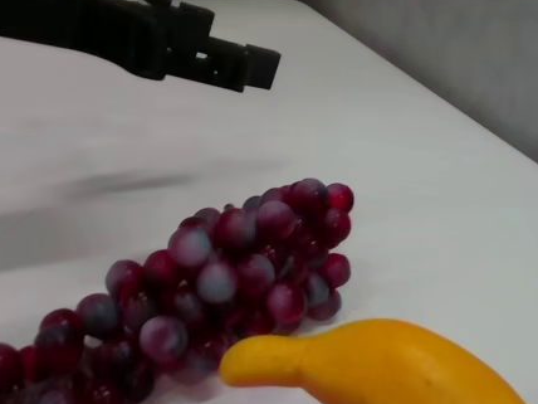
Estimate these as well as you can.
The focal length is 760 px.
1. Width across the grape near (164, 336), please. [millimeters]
My estimate is 19 millimeters.
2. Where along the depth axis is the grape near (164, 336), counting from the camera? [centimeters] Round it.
32 centimeters.
